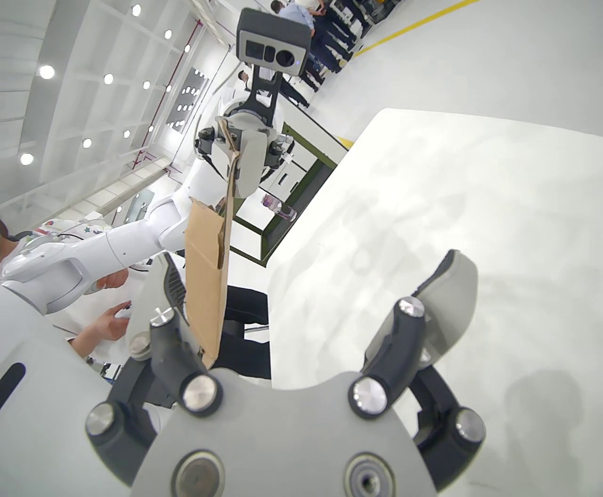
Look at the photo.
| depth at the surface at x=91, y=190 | 517.5 cm. |
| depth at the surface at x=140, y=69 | 479.3 cm. |
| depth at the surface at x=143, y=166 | 589.6 cm. |
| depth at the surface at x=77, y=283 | 44.3 cm. |
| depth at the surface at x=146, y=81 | 510.1 cm. |
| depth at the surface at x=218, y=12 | 488.6 cm. |
